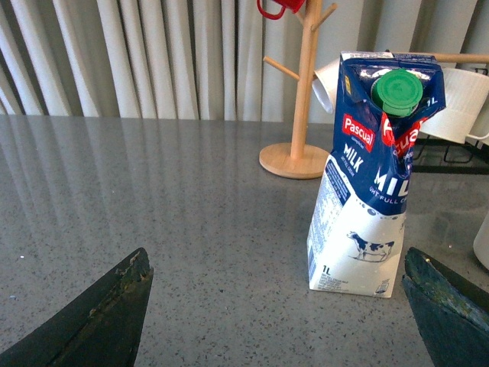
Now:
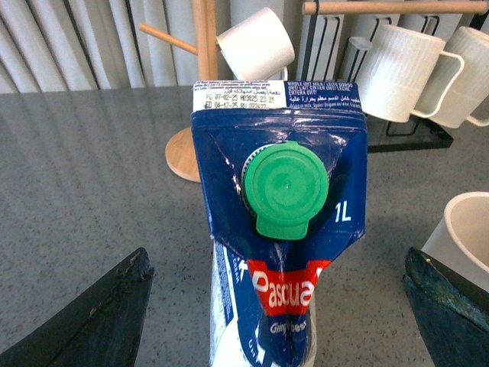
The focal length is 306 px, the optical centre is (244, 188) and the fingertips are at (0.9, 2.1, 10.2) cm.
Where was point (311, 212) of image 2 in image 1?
[413, 102]
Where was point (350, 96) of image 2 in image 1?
[431, 59]
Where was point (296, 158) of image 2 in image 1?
[404, 76]
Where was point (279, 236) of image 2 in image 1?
[396, 113]
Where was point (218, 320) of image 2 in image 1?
[333, 211]
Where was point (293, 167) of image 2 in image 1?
[403, 80]
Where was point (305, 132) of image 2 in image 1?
[407, 69]
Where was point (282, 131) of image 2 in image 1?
[394, 68]
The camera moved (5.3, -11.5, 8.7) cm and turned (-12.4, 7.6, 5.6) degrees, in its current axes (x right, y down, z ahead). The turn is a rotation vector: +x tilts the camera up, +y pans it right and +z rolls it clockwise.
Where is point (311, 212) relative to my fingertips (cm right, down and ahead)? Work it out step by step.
In image 1: (413, 102)
Lens distortion: small
Without the rotation = (413, 102) rotated by (12.4, -7.6, -5.6) degrees = (364, 18)
Shift in y = 18 - 212 = -194 px
Pixels from centre = 18 - 188 = -170 px
Depth = (focal length * move down - pixels from centre * move ahead) / shift = (306 * (-11.5) - (-170) * 8.7) / (-194) = (-3519 - (-1479)) / (-194) = -2040 / (-194) = 10.5 cm
Right of the camera = (x - centre x) * depth / focal length = (311 - 244) * 10.5 / 306 = 2.3 cm
Down from the camera = (y - centre y) * depth / focal length = (212 - 188) * 10.5 / 306 = 0.8 cm
Offset = (right, down, depth) - fingertips = (2.3, 0.8, 10.5) - (0.9, 2.1, 10.2) = (1.4, -1.3, 0.3) cm
If I closed now, would that point be between the fingertips? maybe
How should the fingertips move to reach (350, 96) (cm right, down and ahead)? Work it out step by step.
In image 1: (431, 59)
Lens distortion: small
Without the rotation = (431, 59) rotated by (12.4, -7.6, -5.6) degrees = (382, -33)
Shift in y = -33 - 96 = -129 px
Pixels from centre = -33 - 188 = -221 px
Depth = (focal length * move down - pixels from centre * move ahead) / shift = (306 * (-11.5) - (-221) * 8.7) / (-129) = (-3519 - (-1922.7)) / (-129) = -1596.3 / (-129) = 12.4 cm
Right of the camera = (x - centre x) * depth / focal length = (350 - 244) * 12.4 / 306 = 4.3 cm
Down from the camera = (y - centre y) * depth / focal length = (96 - 188) * 12.4 / 306 = -3.7 cm
Offset = (right, down, depth) - fingertips = (4.3, -3.7, 12.4) - (0.9, 2.1, 10.2) = (3.4, -5.8, 2.2) cm
If I closed now, would that point be between the fingertips? no
